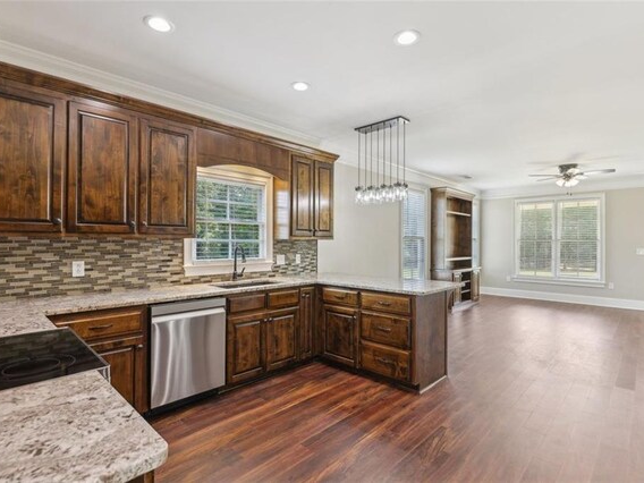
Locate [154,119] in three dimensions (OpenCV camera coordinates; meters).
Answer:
(-1.37, -1.00, 2.96)

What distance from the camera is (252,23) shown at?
2204 millimetres

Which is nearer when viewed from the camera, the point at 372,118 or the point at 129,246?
the point at 129,246

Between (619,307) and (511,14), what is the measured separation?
754cm

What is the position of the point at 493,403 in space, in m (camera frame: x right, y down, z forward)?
(1.45, 1.36, 2.97)

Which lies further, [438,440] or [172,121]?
[172,121]

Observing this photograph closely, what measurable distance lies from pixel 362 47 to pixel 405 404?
276 centimetres

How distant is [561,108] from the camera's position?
138 inches

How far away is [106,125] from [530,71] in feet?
10.8

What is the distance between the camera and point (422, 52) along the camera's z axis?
248cm

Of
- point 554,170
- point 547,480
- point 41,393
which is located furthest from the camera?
point 554,170

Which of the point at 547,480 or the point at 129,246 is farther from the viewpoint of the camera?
the point at 129,246

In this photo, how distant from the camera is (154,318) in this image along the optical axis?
8.85 ft

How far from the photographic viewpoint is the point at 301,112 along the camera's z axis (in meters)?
3.73

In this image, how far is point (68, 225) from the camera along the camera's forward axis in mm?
2547

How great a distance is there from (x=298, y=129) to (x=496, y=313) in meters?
4.98

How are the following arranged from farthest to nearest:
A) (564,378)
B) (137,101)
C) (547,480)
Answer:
(564,378) > (137,101) > (547,480)

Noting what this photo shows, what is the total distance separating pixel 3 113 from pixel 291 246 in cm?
281

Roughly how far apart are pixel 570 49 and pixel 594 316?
5656 mm

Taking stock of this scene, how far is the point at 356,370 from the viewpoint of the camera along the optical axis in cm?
358

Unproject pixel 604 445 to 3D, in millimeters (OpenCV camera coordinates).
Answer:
(1880, 1351, 2331)

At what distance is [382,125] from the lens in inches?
157

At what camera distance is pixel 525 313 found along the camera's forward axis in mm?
6568
